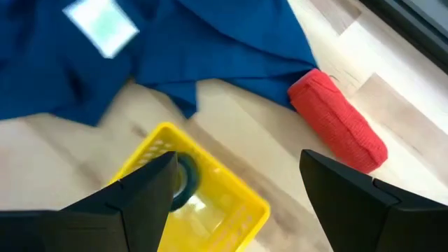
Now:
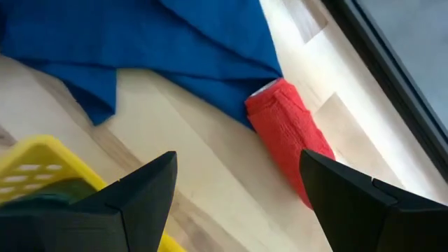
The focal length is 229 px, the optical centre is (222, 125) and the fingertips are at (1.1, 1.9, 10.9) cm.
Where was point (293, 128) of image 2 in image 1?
[326, 106]
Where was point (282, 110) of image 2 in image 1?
[315, 94]
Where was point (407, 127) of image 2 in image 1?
out of view
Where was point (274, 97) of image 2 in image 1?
[307, 84]
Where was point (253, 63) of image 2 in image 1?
[291, 60]
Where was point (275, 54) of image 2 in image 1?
[310, 50]
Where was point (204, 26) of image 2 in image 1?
[249, 40]
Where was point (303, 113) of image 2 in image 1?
[334, 94]
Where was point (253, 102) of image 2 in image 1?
[293, 90]
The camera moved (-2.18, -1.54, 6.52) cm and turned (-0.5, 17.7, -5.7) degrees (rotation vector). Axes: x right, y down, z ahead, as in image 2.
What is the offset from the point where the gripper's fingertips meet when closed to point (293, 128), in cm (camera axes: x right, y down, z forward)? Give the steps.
Match in image 1: (326, 106)
Lens distortion: small
Without the rotation = (326, 106) rotated by (0.5, -17.7, 5.7) degrees = (250, 112)
Shift in x = 250 - 293 = -43 px
Pixels from centre = 250 - 222 = 28 px
Depth = (focal length * move right - pixels from centre * move ahead) / shift = (229 * (-2.18) - 28 * 6.52) / (-43) = (-499.22 - 182.56) / (-43) = -681.78 / (-43) = 15.9 cm
Right of the camera = (x - centre x) * depth / focal length = (293 - 222) * 15.9 / 229 = 4.9 cm
Down from the camera = (y - centre y) * depth / focal length = (128 - 125) * 15.9 / 229 = 0.2 cm
Offset = (right, down, depth) - fingertips = (4.9, 0.2, 15.9) - (1.1, 1.9, 10.9) = (3.8, -1.7, 5.0) cm
Between the fingers? no
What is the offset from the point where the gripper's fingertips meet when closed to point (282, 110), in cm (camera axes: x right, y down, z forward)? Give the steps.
Match in image 1: (315, 94)
Lens distortion: small
Without the rotation = (315, 94) rotated by (0.5, -17.7, 5.7) degrees = (242, 100)
Shift in x = 242 - 282 = -40 px
Pixels from centre = 242 - 222 = 20 px
Depth = (focal length * move right - pixels from centre * move ahead) / shift = (229 * (-2.18) - 20 * 6.52) / (-40) = (-499.22 - 130.4) / (-40) = -629.62 / (-40) = 15.7 cm
Right of the camera = (x - centre x) * depth / focal length = (282 - 222) * 15.7 / 229 = 4.1 cm
Down from the camera = (y - centre y) * depth / focal length = (110 - 125) * 15.7 / 229 = -1.0 cm
Offset = (right, down, depth) - fingertips = (4.1, -1.0, 15.7) - (1.1, 1.9, 10.9) = (3.0, -2.9, 4.8) cm
Between the fingers? no
